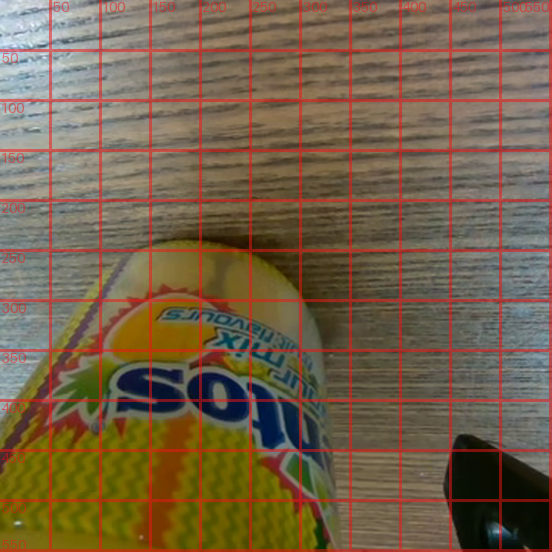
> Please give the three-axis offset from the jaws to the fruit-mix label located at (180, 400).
left: 0.003 m, then up: 0.028 m, then back: 0.018 m
